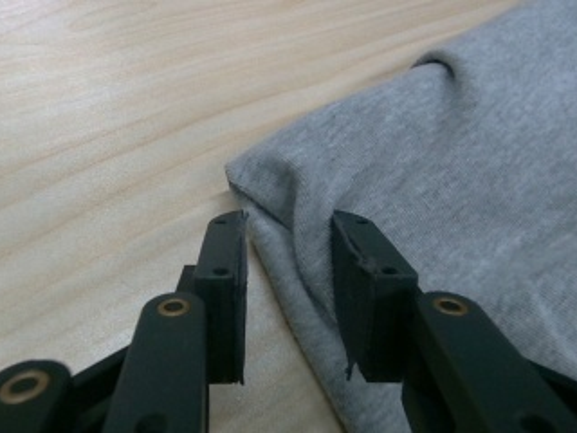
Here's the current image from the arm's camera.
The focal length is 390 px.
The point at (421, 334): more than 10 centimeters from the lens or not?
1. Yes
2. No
2
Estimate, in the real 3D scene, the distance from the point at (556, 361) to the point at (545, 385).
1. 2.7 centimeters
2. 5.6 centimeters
2
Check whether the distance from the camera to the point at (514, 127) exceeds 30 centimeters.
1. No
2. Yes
1
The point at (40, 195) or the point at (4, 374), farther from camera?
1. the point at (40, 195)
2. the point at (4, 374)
1
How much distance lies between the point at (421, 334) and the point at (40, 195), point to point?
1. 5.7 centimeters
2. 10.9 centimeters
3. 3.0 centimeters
2
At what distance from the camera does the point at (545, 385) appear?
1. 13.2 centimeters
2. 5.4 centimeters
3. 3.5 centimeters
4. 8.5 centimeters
2
